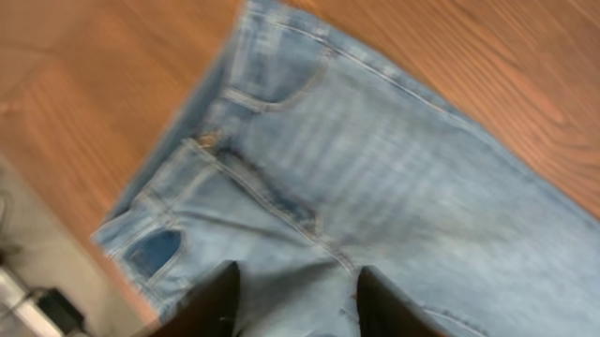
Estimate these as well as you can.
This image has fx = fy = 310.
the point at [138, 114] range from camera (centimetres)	37.9
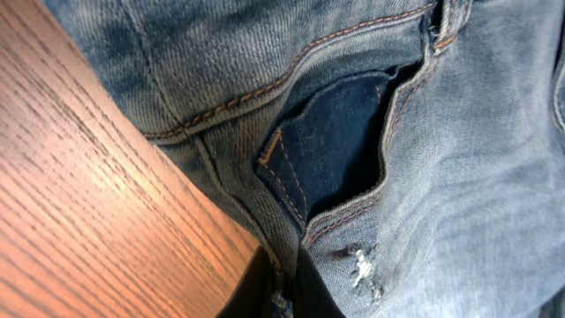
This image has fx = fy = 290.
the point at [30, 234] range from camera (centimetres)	15.3
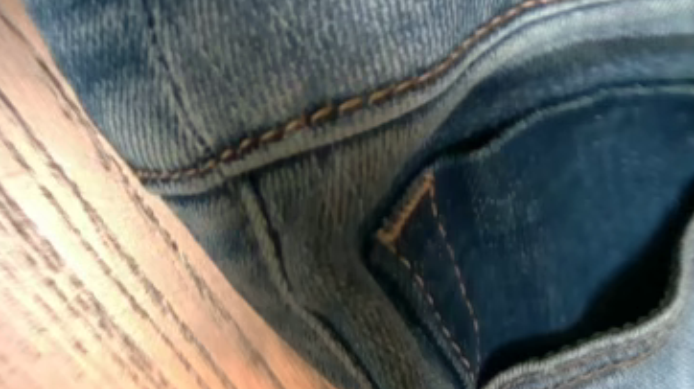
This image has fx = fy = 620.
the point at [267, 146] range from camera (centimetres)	11.6
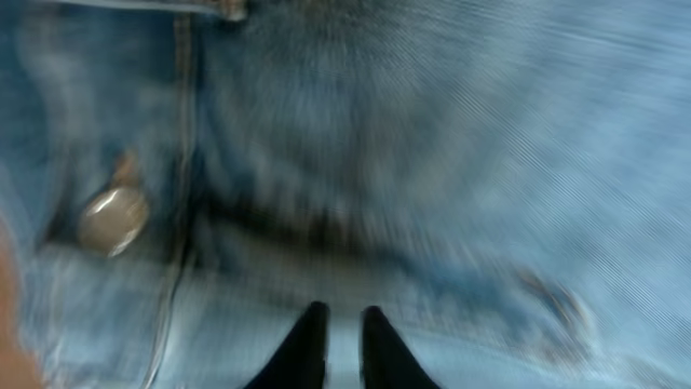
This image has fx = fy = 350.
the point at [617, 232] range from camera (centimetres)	12.1
